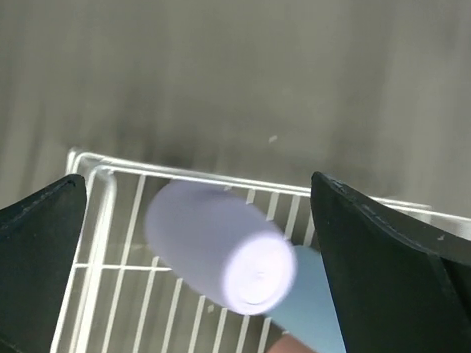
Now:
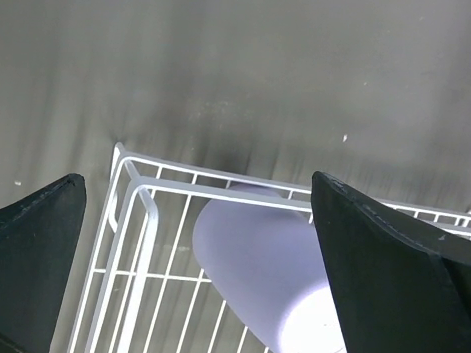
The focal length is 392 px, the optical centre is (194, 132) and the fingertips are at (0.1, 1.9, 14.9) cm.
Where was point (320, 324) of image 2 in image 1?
[256, 271]
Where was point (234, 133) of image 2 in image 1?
[177, 137]
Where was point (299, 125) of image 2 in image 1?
[234, 128]
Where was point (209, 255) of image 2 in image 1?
[161, 238]
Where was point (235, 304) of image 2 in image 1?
[187, 274]
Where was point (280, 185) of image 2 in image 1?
[221, 180]
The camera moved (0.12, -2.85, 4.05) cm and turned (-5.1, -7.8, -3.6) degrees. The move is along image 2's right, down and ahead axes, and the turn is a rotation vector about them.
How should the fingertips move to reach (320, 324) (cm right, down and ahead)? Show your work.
In image 1: (256, 271)
Lens distortion: small
With the camera's turn undone = (256, 271) rotated by (5.1, 7.8, 3.6) degrees = (302, 242)
Shift in y = 242 - 324 = -82 px
Pixels from centre = 242 - 132 = 110 px
Depth = (focal length × move down - pixels from centre × move ahead) / shift = (392 × (-2.85) - 110 × 4.05) / (-82) = (-1117.2 - 445.5) / (-82) = -1562.7 / (-82) = 19.1 cm
Right of the camera ≈ 6.2 cm
Down from the camera ≈ 9.5 cm
From the fingertips = (right, down, depth) - fingertips = (6.2, 9.5, 19.1) - (0.1, 1.9, 14.9) = (6.1, 7.6, 4.2) cm
Between the fingers? no
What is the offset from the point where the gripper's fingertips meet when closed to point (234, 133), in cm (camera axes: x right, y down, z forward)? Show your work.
In image 1: (177, 137)
Lens distortion: small
With the camera's turn undone = (177, 137) rotated by (5.1, 7.8, 3.6) degrees = (231, 103)
Shift in y = 103 - 133 = -30 px
Pixels from centre = 103 - 132 = -29 px
Depth = (focal length × move down - pixels from centre × move ahead) / shift = (392 × (-2.85) - (-29) × 4.05) / (-30) = (-1117.2 - (-117.45)) / (-30) = -999.75 / (-30) = 33.3 cm
Right of the camera = (x - centre x) × depth / focal length = (234 - 194) × 33.3 / 392 = 3.4 cm
Down from the camera = (y - centre y) × depth / focal length = (133 - 132) × 33.3 / 392 = 0.1 cm
From the fingertips = (right, down, depth) - fingertips = (3.4, 0.1, 33.3) - (0.1, 1.9, 14.9) = (3.3, -1.8, 18.4) cm
Between the fingers? no
